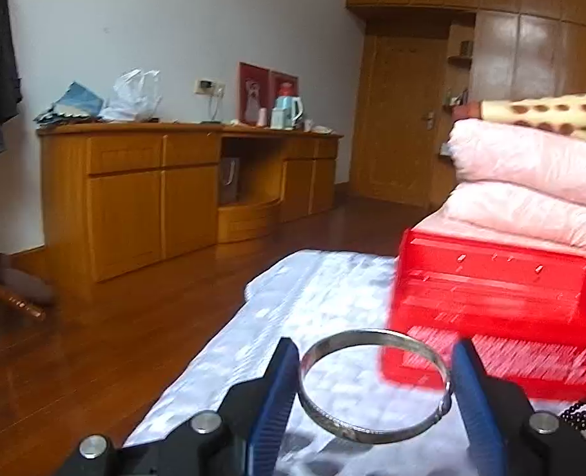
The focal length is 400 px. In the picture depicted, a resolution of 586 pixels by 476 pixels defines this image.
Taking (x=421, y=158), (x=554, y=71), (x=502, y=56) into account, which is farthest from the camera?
(x=421, y=158)

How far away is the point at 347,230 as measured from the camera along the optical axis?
109.27 inches

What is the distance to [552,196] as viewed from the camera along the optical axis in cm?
93.4

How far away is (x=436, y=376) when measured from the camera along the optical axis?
255mm

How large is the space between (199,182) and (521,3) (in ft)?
10.37

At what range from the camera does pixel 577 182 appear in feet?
2.85

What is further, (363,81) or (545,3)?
(363,81)

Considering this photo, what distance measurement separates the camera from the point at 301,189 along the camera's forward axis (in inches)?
106.96

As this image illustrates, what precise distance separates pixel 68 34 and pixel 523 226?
200.0 centimetres

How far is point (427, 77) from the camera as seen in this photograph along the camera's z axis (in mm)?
3780

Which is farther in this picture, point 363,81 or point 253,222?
point 363,81

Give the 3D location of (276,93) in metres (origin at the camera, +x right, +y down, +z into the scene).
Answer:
(-0.160, -1.136, 3.002)

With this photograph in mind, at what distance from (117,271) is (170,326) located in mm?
385

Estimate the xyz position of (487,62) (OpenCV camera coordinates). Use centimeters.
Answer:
(165.7, -160.4, 299.6)

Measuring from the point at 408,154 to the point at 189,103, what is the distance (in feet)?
8.41

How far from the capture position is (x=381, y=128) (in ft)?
13.61

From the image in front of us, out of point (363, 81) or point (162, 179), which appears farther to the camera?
point (363, 81)

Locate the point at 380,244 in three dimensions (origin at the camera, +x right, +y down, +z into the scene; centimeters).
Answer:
(55.9, 3.9, 251.8)

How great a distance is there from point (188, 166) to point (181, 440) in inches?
71.27

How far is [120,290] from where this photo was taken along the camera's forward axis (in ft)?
5.14

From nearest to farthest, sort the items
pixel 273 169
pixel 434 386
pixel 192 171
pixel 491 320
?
pixel 491 320
pixel 434 386
pixel 192 171
pixel 273 169

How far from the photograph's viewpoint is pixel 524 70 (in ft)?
9.29

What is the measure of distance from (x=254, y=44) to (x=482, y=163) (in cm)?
218.0
